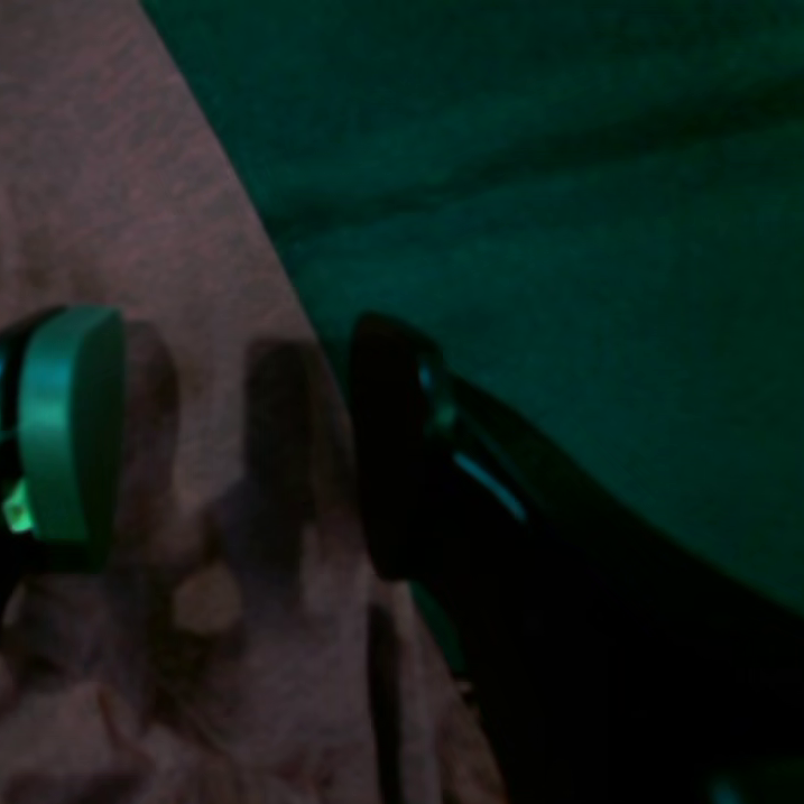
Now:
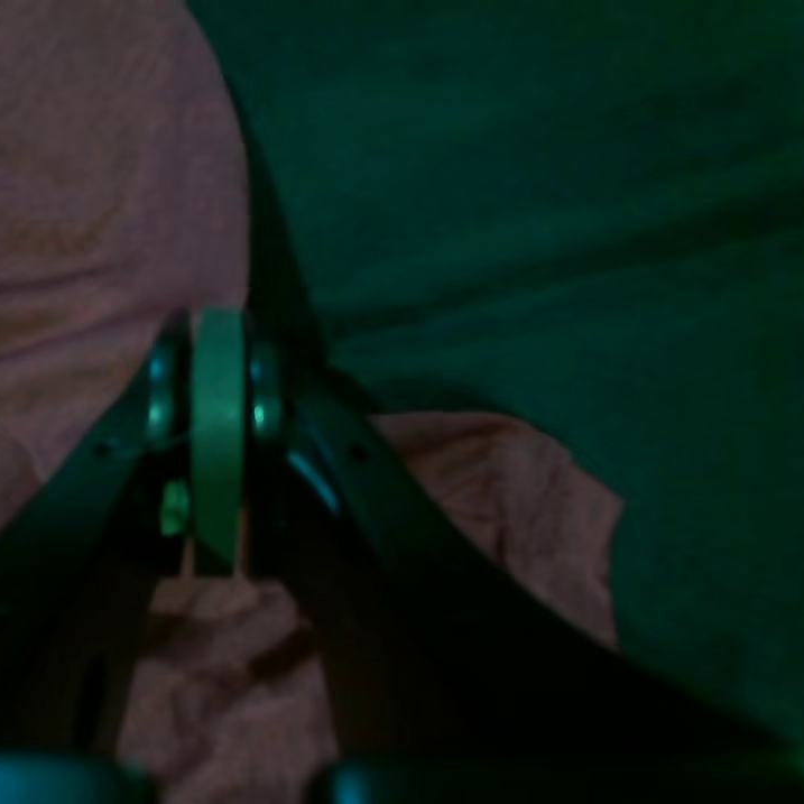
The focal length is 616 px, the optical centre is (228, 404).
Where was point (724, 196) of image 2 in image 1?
[773, 73]
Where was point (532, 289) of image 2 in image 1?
[547, 182]
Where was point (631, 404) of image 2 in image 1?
[649, 329]
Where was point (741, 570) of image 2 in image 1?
[745, 517]
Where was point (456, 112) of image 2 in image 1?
out of view
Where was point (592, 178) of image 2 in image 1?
[628, 38]
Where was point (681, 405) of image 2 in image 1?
[702, 330]
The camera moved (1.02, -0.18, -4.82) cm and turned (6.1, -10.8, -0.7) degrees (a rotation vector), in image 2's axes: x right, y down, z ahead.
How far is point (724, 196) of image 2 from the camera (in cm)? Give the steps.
Same point in image 1: (773, 73)
Lens distortion: too large to triangulate
Estimated depth ~ 16.2 cm
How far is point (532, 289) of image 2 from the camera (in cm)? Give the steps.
Same point in image 1: (547, 182)
Lens distortion: small
Corrected for the turn = (547, 182) rotated by (-6.1, 10.8, 0.7) degrees = (700, 236)
Parallax in x = 700 - 532 = 168 px
Pixels from centre = 700 - 228 = 472 px
Depth = (focal length * move right - pixels from centre * move ahead) / parallax = (616 * 1.02 - 472 * (-4.82)) / 168 = (628.32 - (-2275.04)) / 168 = 2903.36 / 168 = 17.3 cm
